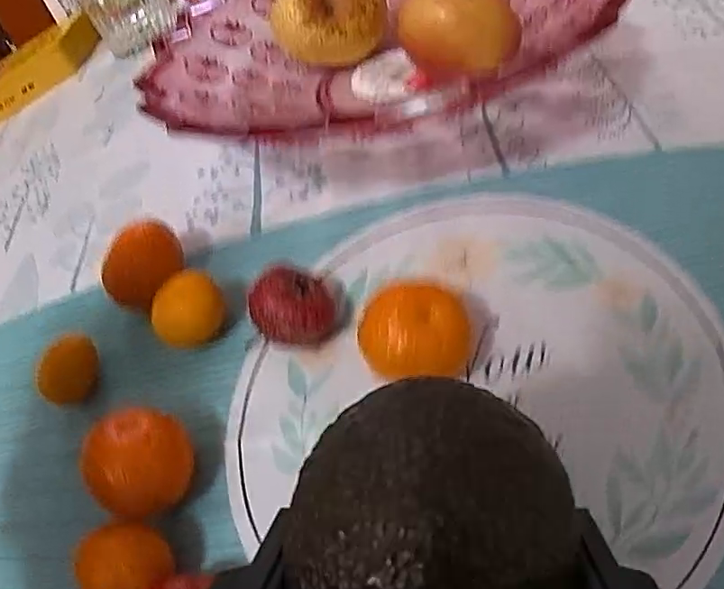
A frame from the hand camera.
[request] What is the distance between the camera and the spot at column 719, row 3? Give it in mm.
[reply] 311 millimetres
[request] what is distance of the spot at column 711, row 368 to the camera
Give it in mm.
[reply] 174 millimetres
[request] Which of the two, the spot at column 600, row 224 or the spot at column 487, row 87, is further from the camera?
[reply] the spot at column 600, row 224
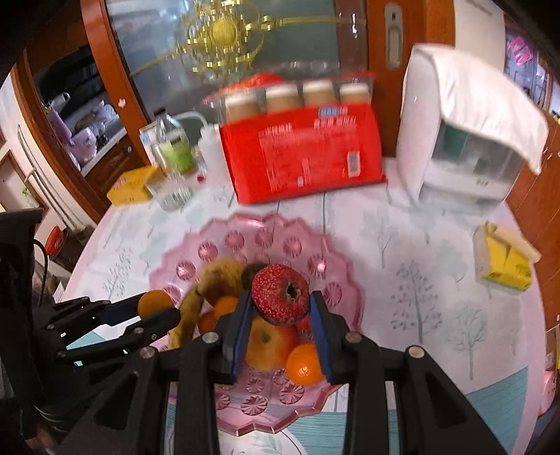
[request] What is the distance between the camera and the spot at column 363, row 365? Give it in mm.
[reply] 62 millimetres
[request] what is distance of the spot at column 438, row 337 to the camera
Give it in mm.
[reply] 213 millimetres
[request] Which of the two, the spot at column 305, row 375 or the spot at column 372, row 195, is further from the camera?
[reply] the spot at column 372, row 195
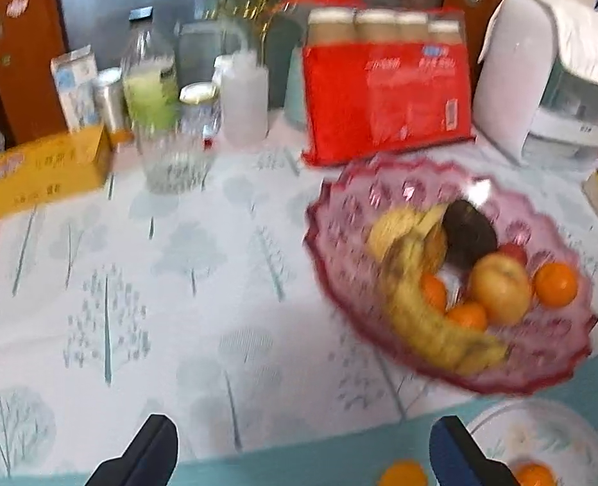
[request] What is the distance between the camera and the spot at column 38, row 91? Give it in mm.
[reply] 497 millimetres
[request] what is distance of the spot at column 31, row 431 to the camera
Give it in mm.
[reply] 238 millimetres
[request] Which of the two, the spot at column 321, row 49 or the spot at column 416, row 439, is further from the camera?
[reply] the spot at column 321, row 49
